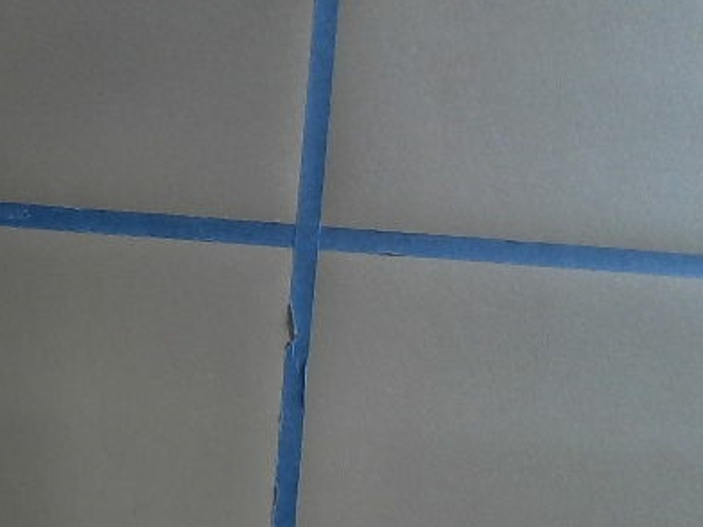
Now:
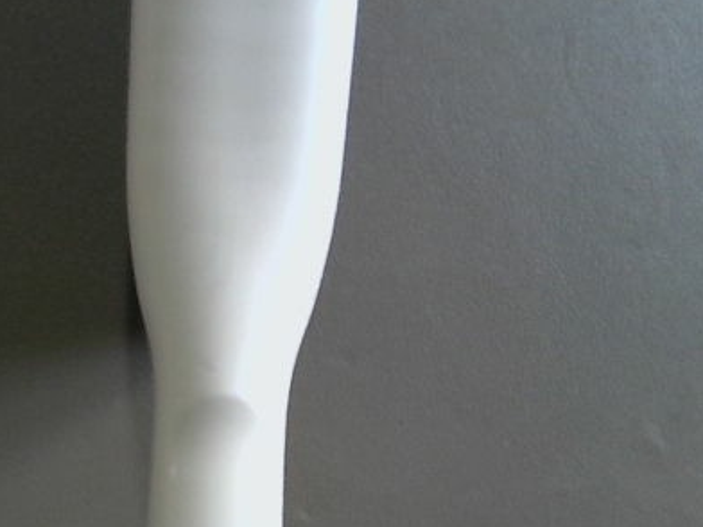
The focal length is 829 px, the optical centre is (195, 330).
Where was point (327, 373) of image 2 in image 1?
out of view
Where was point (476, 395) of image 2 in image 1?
out of view
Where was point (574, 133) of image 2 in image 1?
out of view
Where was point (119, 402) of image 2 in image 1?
out of view
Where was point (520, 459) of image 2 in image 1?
out of view
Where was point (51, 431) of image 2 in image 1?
out of view
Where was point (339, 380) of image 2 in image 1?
out of view
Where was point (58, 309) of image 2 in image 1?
out of view
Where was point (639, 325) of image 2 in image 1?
out of view
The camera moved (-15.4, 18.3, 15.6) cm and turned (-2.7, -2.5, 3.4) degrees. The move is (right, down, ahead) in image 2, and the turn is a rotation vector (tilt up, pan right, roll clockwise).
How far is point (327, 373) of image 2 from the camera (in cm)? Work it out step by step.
Match in image 1: out of view, so can't triangulate
Estimated depth ≈ 20.7 cm
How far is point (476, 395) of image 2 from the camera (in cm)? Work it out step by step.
Match in image 1: out of view, so can't triangulate
Estimated depth ≈ 20.8 cm
